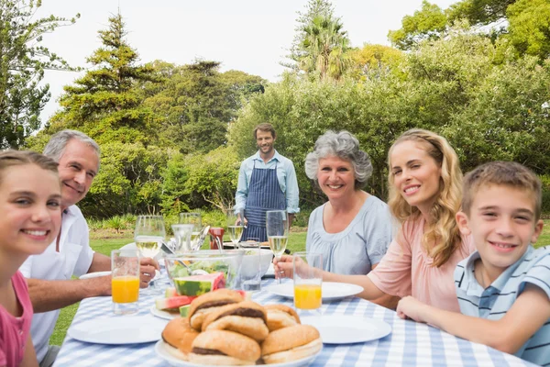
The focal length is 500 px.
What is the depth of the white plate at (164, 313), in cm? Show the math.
Endpoints: (151, 307), (179, 316)
Actual size ≈ 10.3 cm
Size in the image = √((179 - 151)² + (316 - 307)²) = 29 px
Depth = focal length × actual size / size in the image = 500 × 10.3 / 29 = 177.6 cm
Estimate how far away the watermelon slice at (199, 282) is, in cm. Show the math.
Endpoints: (175, 288), (225, 281)
Actual size ≈ 17.1 cm
Size in the image = √((225 - 175)² + (288 - 281)²) = 50 px
Depth = focal length × actual size / size in the image = 500 × 17.1 / 50 = 171.0 cm
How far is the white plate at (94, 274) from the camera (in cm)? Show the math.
Endpoints: (78, 277), (111, 272)
Actual size ≈ 16.9 cm
Size in the image = √((111 - 78)² + (277 - 272)²) = 33 px
Depth = focal length × actual size / size in the image = 500 × 16.9 / 33 = 256.1 cm
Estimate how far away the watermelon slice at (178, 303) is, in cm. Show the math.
Endpoints: (155, 303), (195, 297)
Actual size ≈ 14.3 cm
Size in the image = √((195 - 155)² + (303 - 297)²) = 40 px
Depth = focal length × actual size / size in the image = 500 × 14.3 / 40 = 178.8 cm
